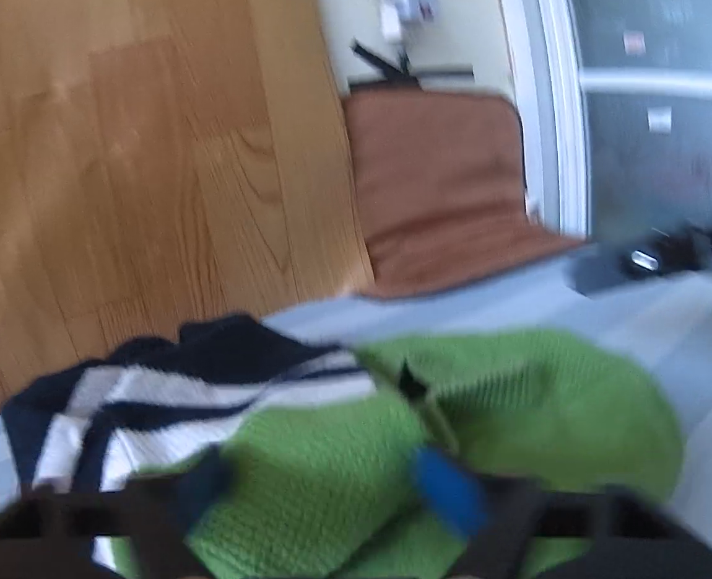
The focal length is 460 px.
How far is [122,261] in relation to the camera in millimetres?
429

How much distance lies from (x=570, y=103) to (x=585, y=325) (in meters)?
0.422

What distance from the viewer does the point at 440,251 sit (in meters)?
0.612

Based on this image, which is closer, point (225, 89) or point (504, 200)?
point (225, 89)

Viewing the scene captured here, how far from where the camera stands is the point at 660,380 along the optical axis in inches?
12.03

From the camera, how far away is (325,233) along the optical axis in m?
0.542

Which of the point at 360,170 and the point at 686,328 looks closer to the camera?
the point at 686,328

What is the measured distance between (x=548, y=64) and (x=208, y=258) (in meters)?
0.605

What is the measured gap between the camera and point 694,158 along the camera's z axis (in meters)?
0.492

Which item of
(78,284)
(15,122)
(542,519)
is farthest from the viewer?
(78,284)

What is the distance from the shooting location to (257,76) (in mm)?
450

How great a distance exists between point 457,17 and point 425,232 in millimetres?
342

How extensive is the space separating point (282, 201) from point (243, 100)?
12.1 centimetres

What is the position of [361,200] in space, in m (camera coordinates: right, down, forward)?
(0.008, -0.108, 0.555)

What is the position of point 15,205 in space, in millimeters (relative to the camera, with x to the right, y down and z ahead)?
(-323, -92, 351)

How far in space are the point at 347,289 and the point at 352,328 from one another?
0.361ft

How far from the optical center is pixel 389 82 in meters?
0.558

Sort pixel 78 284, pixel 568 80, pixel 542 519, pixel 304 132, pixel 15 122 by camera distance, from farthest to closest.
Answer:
pixel 568 80 → pixel 304 132 → pixel 78 284 → pixel 15 122 → pixel 542 519

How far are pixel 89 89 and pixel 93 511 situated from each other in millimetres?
435

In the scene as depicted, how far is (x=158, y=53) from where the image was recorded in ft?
1.285

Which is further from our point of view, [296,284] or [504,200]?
[504,200]

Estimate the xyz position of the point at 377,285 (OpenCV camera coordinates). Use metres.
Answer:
(0.026, -0.005, 0.556)

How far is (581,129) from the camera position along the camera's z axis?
0.638 metres
